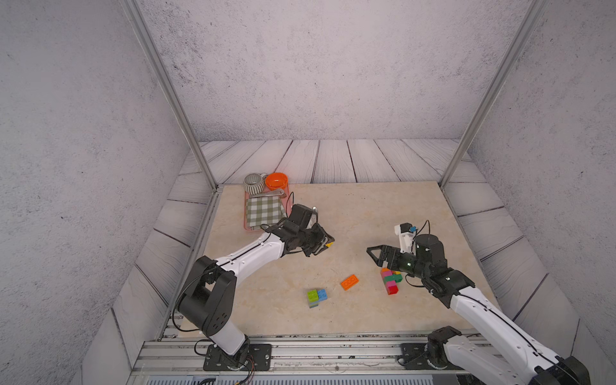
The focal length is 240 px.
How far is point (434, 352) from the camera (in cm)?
65.4
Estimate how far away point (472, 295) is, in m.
0.53
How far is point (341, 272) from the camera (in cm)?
93.1
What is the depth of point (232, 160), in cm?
116.9
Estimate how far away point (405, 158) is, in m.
1.17
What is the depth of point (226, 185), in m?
1.26
